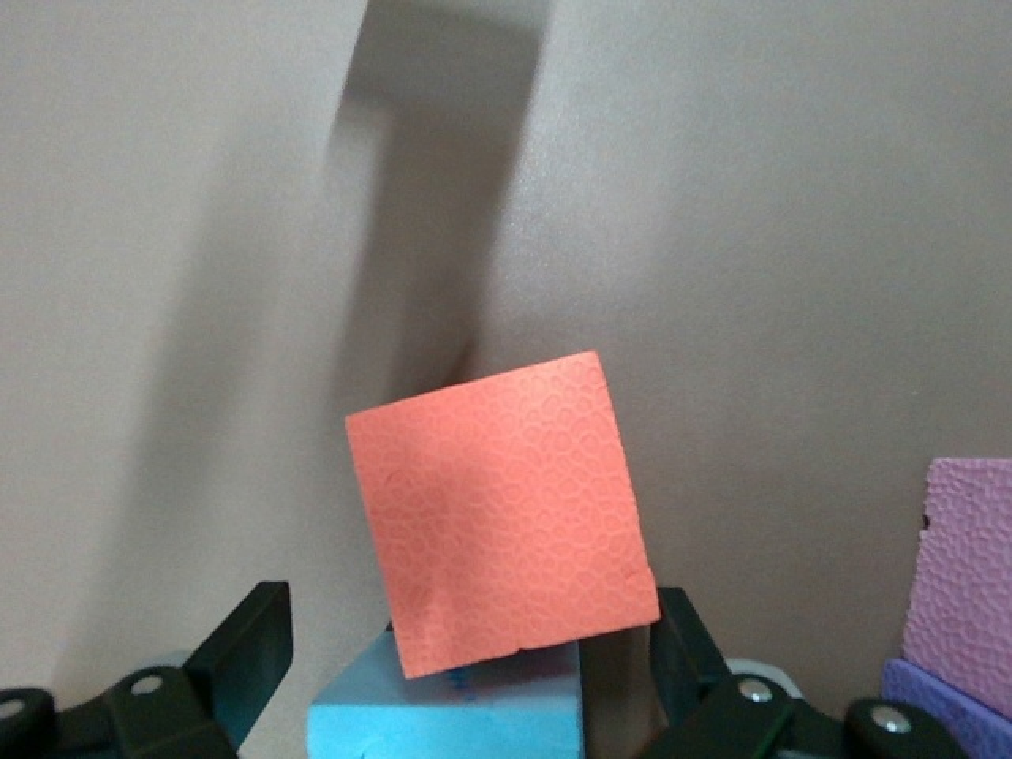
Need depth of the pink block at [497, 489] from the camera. Depth: 0.132 meters.
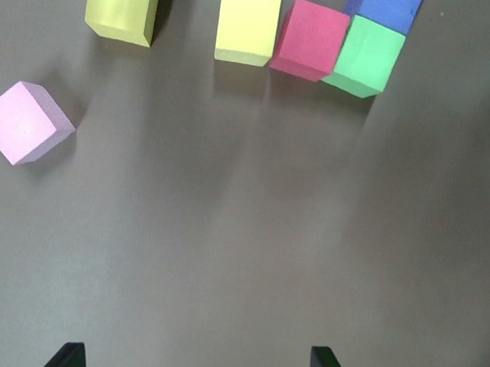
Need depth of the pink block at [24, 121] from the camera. Depth: 0.394 meters.
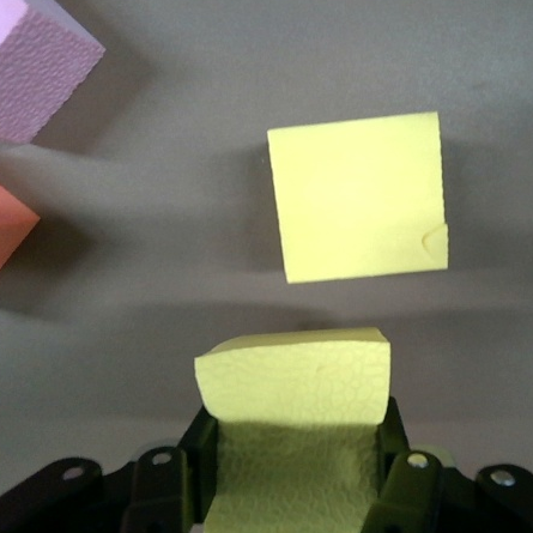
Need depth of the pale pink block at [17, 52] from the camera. Depth: 0.168 meters.
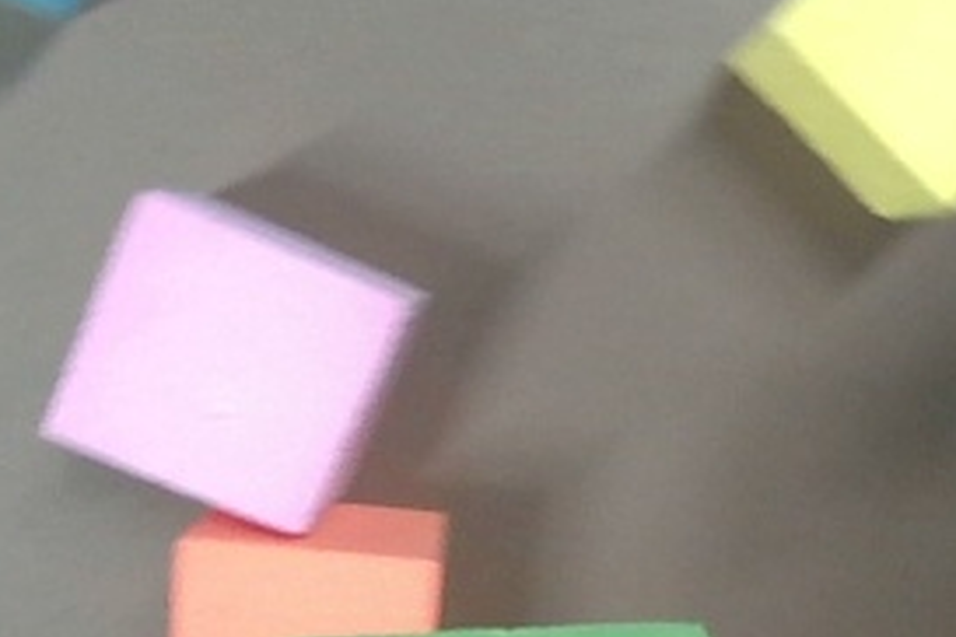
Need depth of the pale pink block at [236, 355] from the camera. Depth: 0.304 meters.
